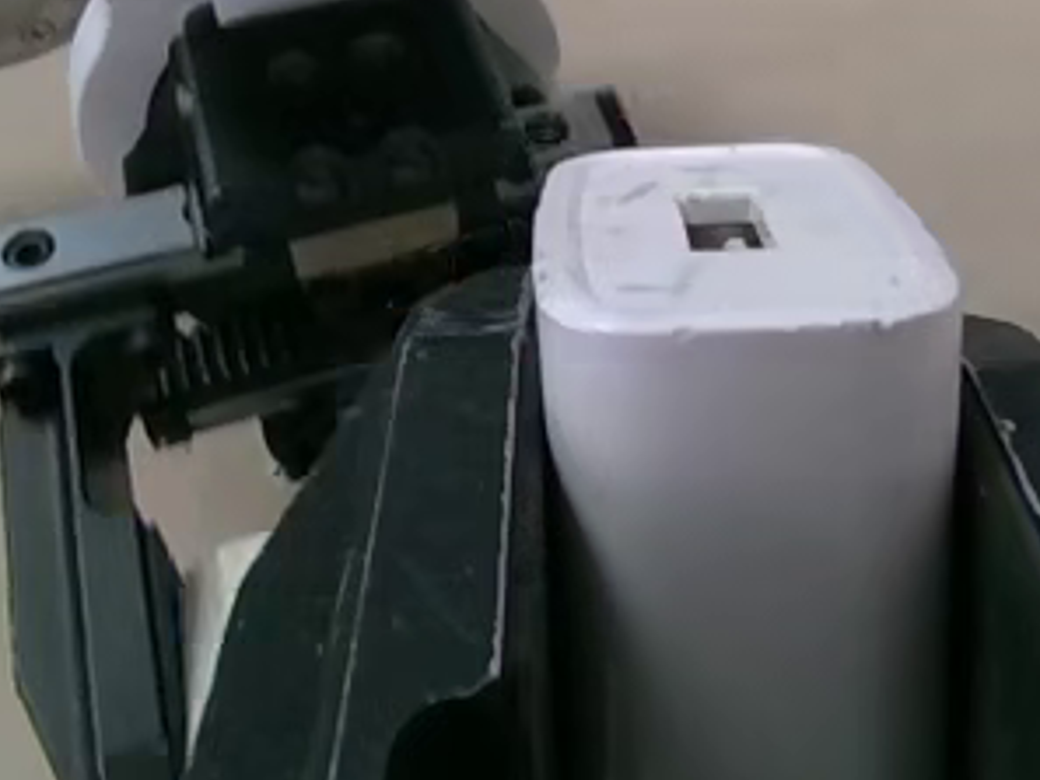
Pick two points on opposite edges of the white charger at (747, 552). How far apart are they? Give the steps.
Physical size ~ 1.9 cm
Opposite edges: (583, 552), (947, 552)
Apparent size = 947 - 583 = 364 px
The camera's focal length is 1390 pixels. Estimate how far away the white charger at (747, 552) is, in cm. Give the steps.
Distance from the camera = focal length * physical size / apparent size = 1390 * 1.9 / 364 = 7.3 cm
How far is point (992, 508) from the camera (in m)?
0.07
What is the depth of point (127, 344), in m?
0.15
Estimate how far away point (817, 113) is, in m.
0.28
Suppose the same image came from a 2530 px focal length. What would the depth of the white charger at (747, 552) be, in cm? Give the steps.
Distance from the camera = focal length * physical size / apparent size = 2530 * 1.9 / 364 = 13.2 cm
